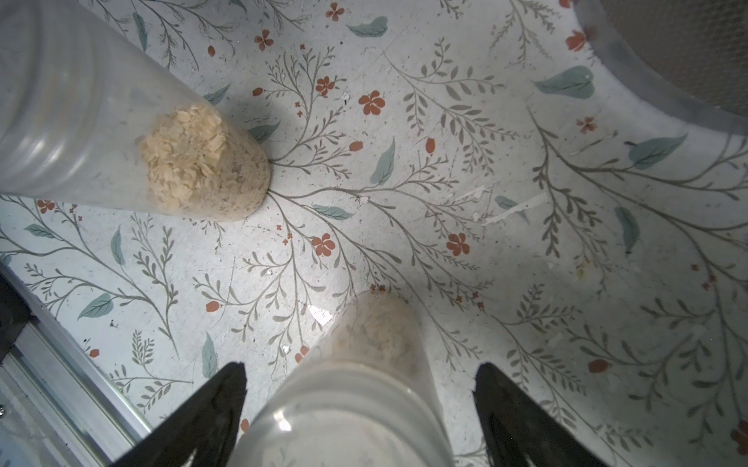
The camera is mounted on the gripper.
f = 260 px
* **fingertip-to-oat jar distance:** 11.9 cm
